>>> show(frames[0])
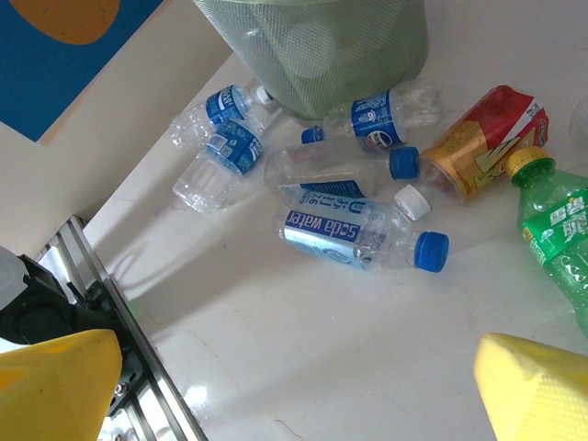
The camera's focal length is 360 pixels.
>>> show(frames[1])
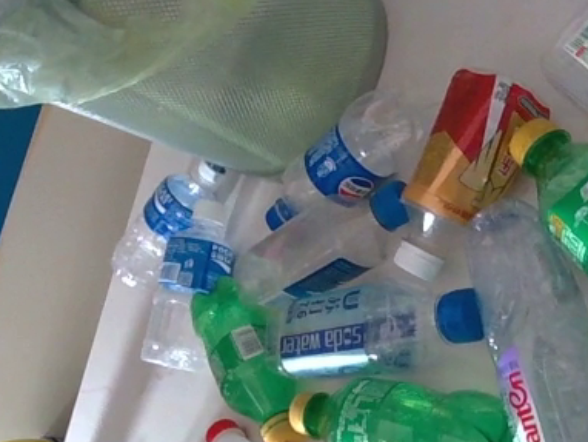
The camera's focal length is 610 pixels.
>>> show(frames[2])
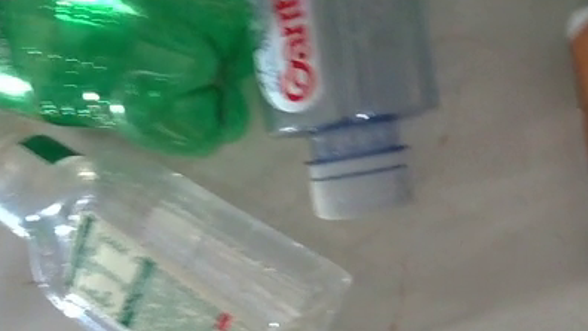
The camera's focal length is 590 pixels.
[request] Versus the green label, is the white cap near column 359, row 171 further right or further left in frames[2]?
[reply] Right.
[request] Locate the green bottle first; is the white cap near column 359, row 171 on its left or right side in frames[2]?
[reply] Right.
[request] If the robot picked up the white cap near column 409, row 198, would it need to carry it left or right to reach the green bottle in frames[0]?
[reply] Right.
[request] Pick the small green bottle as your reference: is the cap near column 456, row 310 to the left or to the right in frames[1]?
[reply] Right.
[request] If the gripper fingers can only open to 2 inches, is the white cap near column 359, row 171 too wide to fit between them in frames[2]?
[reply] No.
